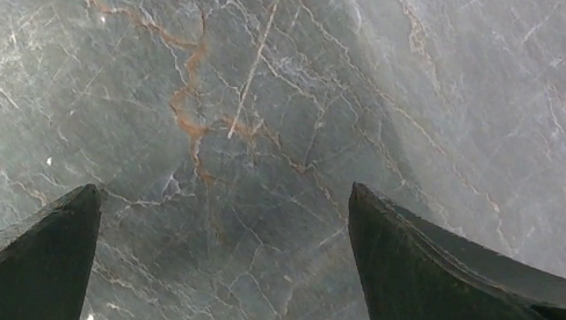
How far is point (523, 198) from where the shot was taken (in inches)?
7.68

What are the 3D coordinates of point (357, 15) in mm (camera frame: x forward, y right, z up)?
(173, 25, 49)

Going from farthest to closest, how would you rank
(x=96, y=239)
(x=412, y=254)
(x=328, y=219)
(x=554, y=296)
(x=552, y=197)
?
1. (x=552, y=197)
2. (x=328, y=219)
3. (x=96, y=239)
4. (x=412, y=254)
5. (x=554, y=296)

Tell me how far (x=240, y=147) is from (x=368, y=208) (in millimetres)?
51

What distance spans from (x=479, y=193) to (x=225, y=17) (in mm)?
110

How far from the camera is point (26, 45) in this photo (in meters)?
0.144

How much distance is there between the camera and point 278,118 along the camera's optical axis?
0.168 metres

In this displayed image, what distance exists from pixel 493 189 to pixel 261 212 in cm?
8.7

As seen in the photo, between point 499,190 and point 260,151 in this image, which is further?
point 499,190

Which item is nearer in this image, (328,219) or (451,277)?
(451,277)

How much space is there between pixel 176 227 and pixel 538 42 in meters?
0.147

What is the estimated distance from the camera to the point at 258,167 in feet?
0.548

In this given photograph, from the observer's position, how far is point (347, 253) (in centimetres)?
17.8

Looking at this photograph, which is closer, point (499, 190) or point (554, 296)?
point (554, 296)

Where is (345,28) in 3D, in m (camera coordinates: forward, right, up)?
(0.172, 0.021, 0.045)

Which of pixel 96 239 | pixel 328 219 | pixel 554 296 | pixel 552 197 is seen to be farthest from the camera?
pixel 552 197

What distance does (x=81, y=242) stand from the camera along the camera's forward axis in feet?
0.421

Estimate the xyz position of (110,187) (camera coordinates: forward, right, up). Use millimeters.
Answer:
(155, -55, -9)

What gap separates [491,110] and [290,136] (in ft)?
0.247

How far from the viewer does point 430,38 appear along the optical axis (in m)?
0.180

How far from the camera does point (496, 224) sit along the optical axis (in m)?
0.193

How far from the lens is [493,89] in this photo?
188mm
